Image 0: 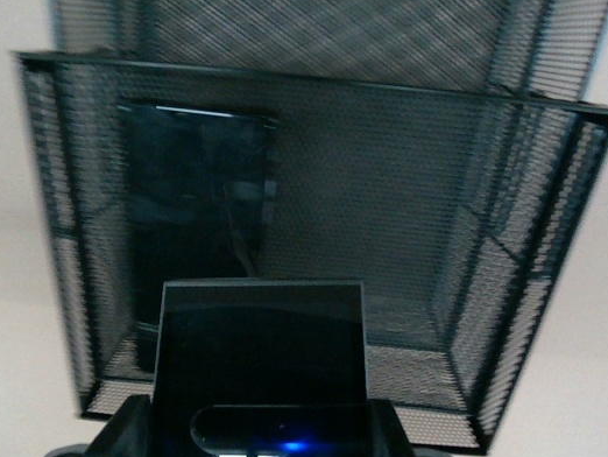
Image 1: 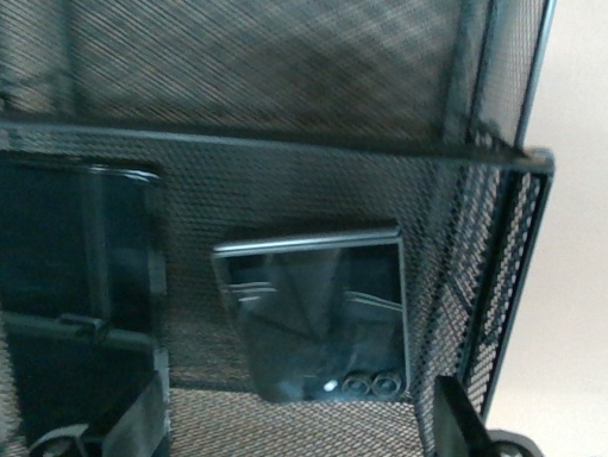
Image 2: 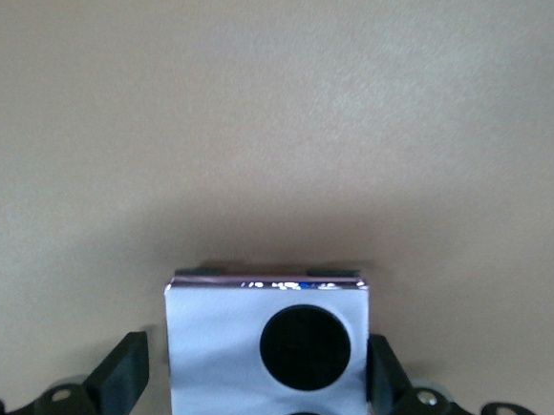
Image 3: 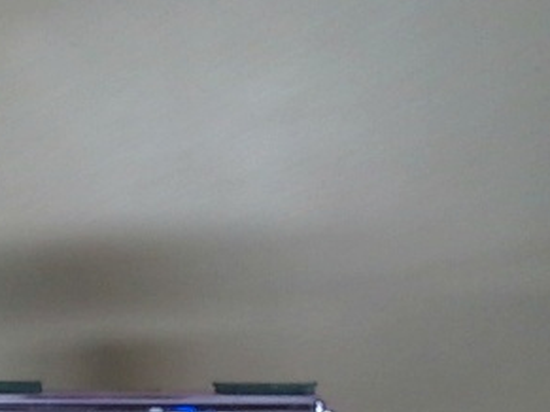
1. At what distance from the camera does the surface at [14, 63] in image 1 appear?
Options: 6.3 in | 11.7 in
11.7 in
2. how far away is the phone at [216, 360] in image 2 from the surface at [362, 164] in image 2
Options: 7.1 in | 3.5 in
3.5 in
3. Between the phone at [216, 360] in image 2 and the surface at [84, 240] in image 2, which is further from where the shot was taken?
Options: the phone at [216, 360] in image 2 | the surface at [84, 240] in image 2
the surface at [84, 240] in image 2
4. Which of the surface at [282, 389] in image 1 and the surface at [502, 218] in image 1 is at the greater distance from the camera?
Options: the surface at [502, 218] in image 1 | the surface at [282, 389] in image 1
the surface at [282, 389] in image 1
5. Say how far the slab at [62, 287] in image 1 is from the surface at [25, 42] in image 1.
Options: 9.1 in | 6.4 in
6.4 in
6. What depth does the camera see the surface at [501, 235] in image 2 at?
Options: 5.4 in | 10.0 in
5.4 in
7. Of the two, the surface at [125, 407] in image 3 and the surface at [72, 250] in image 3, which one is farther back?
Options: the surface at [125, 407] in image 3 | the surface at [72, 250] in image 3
the surface at [72, 250] in image 3
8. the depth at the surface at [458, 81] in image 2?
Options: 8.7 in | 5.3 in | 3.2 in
5.3 in
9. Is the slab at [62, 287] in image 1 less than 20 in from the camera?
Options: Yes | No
Yes
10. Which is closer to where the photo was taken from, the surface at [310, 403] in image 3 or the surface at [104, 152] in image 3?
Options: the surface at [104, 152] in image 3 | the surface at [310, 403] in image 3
the surface at [310, 403] in image 3
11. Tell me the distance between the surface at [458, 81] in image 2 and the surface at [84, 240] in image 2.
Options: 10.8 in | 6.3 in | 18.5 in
6.3 in
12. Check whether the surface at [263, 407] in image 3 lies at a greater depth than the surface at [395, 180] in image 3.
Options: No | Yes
No
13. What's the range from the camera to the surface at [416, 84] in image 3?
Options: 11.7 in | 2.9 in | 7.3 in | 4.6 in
11.7 in
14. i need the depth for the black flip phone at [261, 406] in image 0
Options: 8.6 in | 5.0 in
5.0 in
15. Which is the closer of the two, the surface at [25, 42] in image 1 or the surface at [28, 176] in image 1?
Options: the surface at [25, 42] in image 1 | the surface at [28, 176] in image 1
the surface at [28, 176] in image 1
